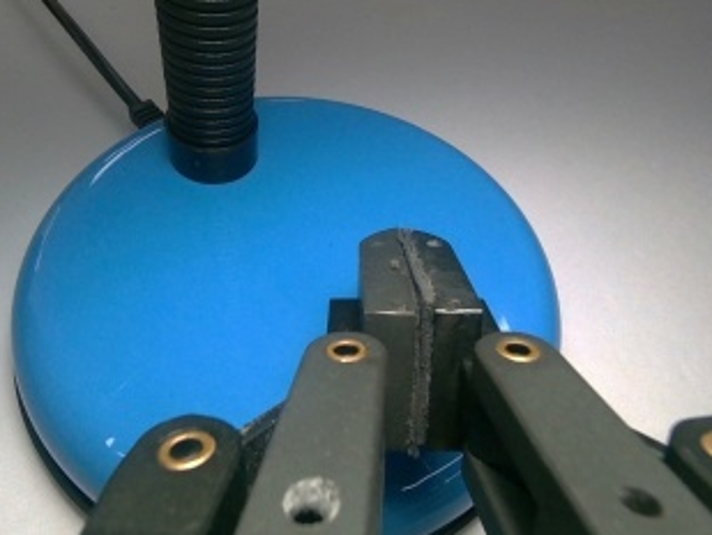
How far back from the lens is pixel x=319, y=291 in cm? Answer in JSON. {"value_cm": 11.6}
How far from the camera would you say pixel x=79, y=95 is in cm? Answer in JSON. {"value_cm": 19.2}
Measure pixel x=210, y=300 to pixel x=54, y=473, straight line. I need it in cm. Answer in JSON. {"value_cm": 5.1}
Please tell me whether pixel x=461, y=26 or pixel x=289, y=109 is farther from the camera. Answer in JSON. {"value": "pixel x=461, y=26"}
Determine the distance from pixel x=319, y=291 to pixel x=461, y=26. I need it in cm. Answer in JSON. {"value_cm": 21.0}
Tell me how far into the scene pixel x=210, y=300 sits, measured from the camera. I need it in cm. Answer in JSON. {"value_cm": 11.2}
Identify whichever of pixel x=632, y=104 and pixel x=54, y=473 lies farther from the camera. Answer in JSON. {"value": "pixel x=632, y=104"}
